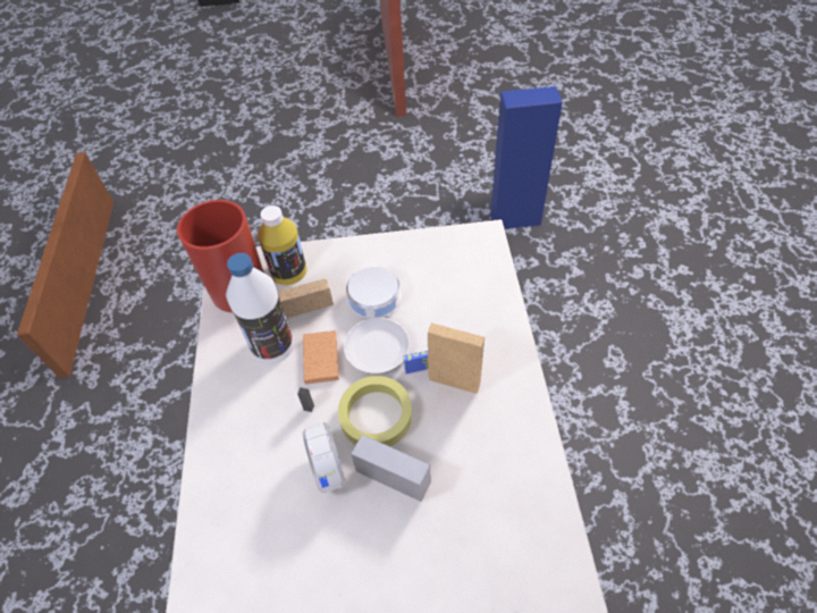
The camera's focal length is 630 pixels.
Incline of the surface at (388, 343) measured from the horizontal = 0 deg
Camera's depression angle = 53 deg
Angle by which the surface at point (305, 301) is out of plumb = 1 deg
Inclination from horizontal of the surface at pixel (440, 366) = 90 deg
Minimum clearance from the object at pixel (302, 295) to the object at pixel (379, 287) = 23 millimetres
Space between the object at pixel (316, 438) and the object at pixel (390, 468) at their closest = 16 millimetres
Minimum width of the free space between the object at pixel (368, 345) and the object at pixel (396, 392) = 10 millimetres
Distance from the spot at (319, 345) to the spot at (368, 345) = 73 millimetres
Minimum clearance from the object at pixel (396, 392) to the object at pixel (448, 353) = 43 millimetres
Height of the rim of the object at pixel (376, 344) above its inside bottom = 13 millimetres
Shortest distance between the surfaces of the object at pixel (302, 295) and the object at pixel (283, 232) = 44 millimetres
